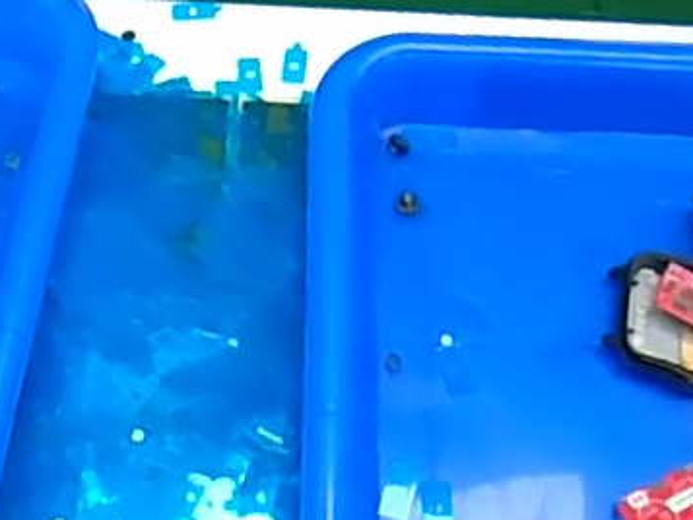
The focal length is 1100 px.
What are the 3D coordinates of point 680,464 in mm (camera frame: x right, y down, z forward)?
(90, 55, 297)

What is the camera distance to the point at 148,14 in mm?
374

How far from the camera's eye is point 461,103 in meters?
0.341

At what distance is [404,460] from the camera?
29.8 centimetres

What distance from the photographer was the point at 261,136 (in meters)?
0.354

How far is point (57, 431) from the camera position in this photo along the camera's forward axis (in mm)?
300

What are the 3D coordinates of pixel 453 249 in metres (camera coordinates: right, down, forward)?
(0.032, -0.003, 0.329)

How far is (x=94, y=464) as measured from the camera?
296 mm

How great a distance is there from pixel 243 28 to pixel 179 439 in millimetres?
147

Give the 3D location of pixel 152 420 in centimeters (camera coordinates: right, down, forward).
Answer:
(-5.3, 4.4, 30.2)

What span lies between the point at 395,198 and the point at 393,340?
0.046m

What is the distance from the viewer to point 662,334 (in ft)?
1.039

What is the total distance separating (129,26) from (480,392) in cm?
17.2

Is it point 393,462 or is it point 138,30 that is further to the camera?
point 138,30

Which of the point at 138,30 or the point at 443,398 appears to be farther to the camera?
the point at 138,30

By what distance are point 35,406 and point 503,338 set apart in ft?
0.435

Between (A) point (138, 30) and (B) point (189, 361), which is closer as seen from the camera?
(B) point (189, 361)

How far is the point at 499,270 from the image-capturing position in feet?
1.073

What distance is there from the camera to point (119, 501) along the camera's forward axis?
29.2 centimetres

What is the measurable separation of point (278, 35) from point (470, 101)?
74 millimetres

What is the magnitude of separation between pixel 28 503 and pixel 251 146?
0.423ft
